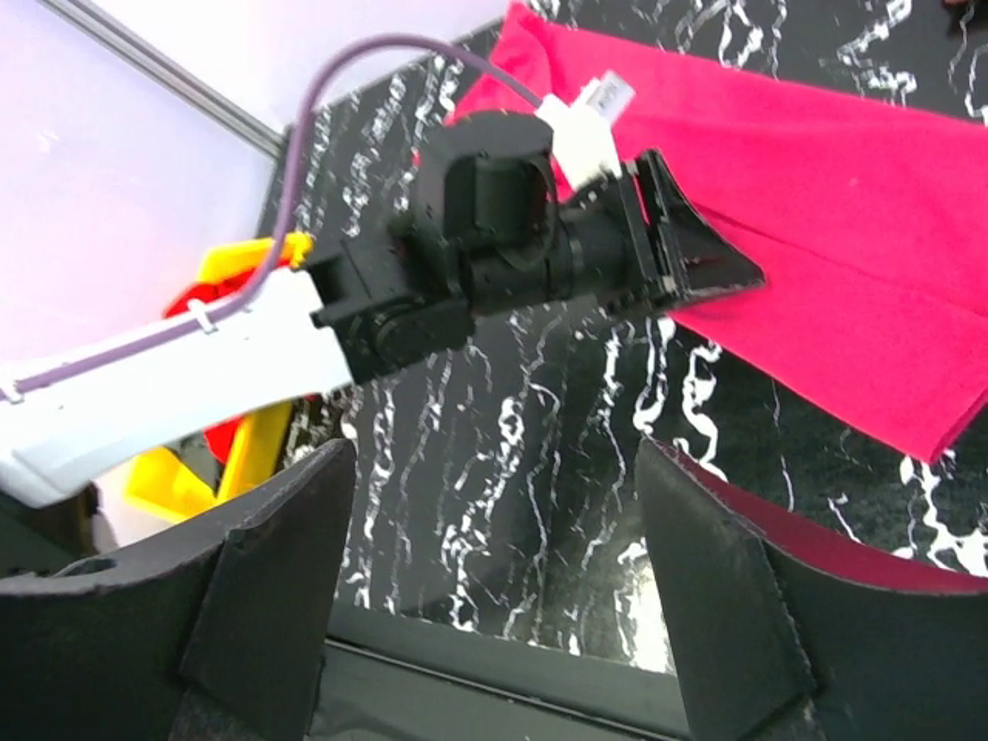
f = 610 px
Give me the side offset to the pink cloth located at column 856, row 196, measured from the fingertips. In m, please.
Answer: Looks like 0.255 m right.
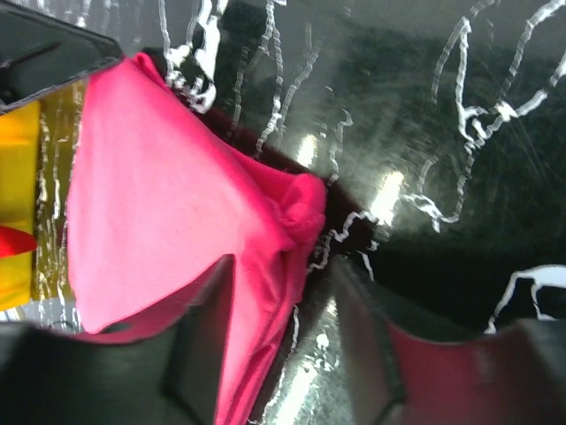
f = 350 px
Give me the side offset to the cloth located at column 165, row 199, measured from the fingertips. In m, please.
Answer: Looks like 0.064 m left.
